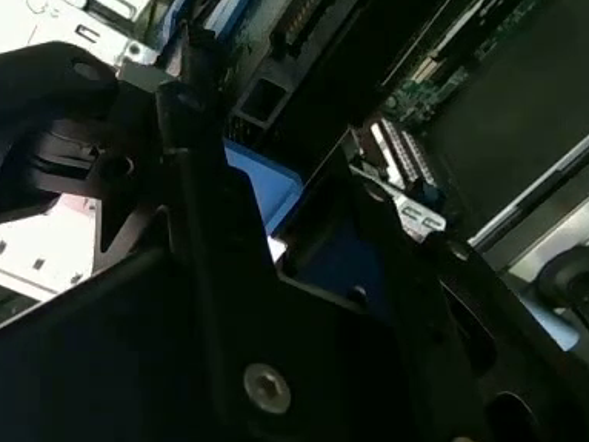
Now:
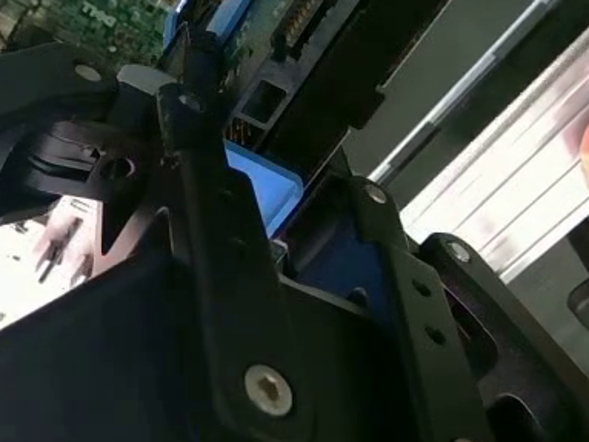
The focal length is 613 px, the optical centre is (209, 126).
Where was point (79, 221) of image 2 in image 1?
hidden
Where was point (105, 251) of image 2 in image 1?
on the gripper
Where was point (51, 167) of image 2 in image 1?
on the gripper
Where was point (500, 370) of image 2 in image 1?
on the gripper
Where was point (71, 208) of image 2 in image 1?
hidden
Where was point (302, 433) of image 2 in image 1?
on the gripper
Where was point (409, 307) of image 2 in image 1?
on the gripper
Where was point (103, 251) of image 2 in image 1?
on the gripper
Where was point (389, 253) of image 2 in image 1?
on the gripper
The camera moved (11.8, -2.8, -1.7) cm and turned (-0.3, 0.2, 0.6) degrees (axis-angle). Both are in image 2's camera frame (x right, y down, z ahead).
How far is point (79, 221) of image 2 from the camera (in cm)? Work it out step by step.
Match in image 1: hidden, so can't triangulate
Depth ≈ 55.2 cm
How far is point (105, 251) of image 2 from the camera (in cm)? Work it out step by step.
Match in image 1: it moves with the camera, so can't triangulate
Depth ≈ 10.6 cm
